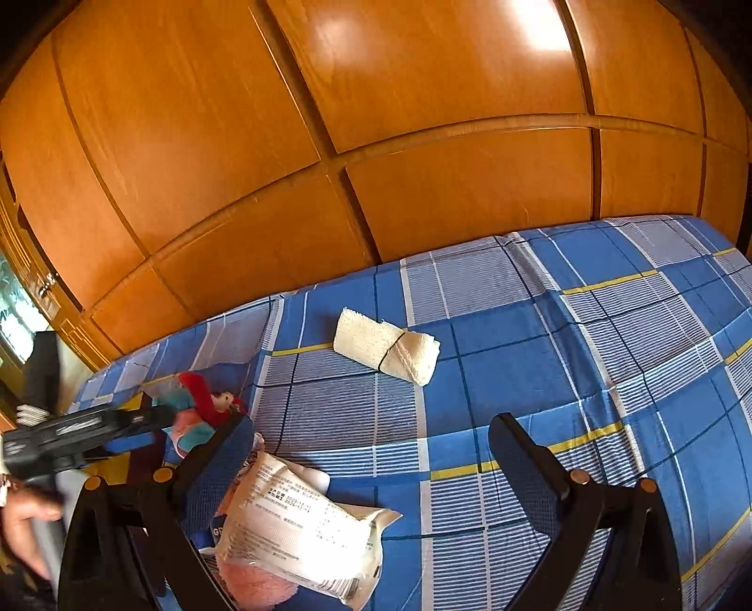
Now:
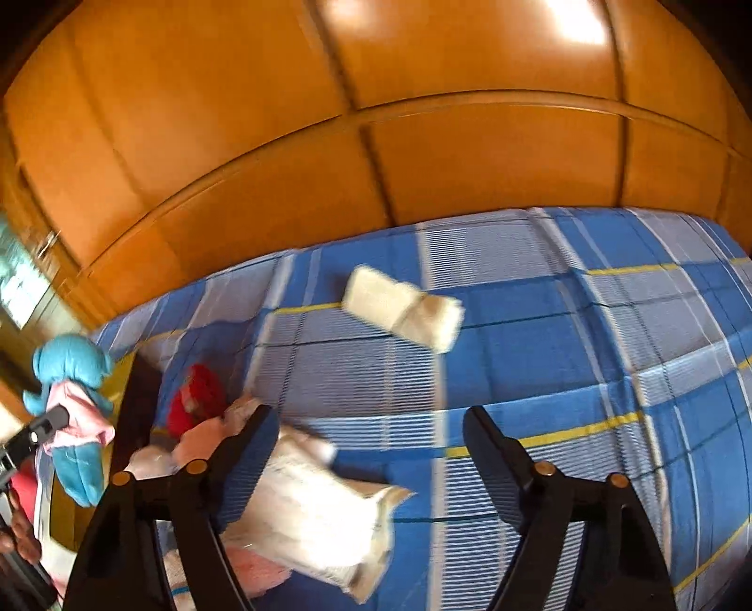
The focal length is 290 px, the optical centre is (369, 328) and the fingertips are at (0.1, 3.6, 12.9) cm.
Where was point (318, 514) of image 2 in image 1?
[316, 534]
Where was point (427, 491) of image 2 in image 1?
[415, 511]
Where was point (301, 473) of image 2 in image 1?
[300, 499]
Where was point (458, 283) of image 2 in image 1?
[438, 316]
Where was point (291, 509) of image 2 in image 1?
[291, 530]
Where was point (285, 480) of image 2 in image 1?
[286, 505]
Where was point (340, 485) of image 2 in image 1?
[334, 508]
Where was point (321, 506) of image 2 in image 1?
[317, 527]
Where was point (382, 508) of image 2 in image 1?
[374, 528]
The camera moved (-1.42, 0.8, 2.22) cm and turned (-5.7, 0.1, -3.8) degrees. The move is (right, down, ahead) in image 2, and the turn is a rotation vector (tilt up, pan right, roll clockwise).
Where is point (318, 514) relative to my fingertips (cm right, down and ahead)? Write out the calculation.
Match in image 1: (316, 534)
Lens distortion: too large to triangulate
Depth ≈ 13.7 cm
Right of the camera ≈ -2.9 cm
Down from the camera ≈ 10.5 cm
From the fingertips = (right, down, depth) - fingertips = (-2.9, 10.5, 13.7) - (0.1, 3.6, 12.9) = (-3.0, 6.9, 0.8) cm
Between the fingers? no
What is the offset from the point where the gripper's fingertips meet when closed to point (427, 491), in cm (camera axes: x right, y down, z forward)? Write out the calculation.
Match in image 1: (415, 511)
Lens distortion: too large to triangulate
Depth ≈ 16.5 cm
Right of the camera ≈ 3.8 cm
Down from the camera ≈ 10.7 cm
From the fingertips = (right, down, depth) - fingertips = (3.8, 10.7, 16.5) - (0.1, 3.6, 12.9) = (3.7, 7.1, 3.6) cm
Between the fingers? no
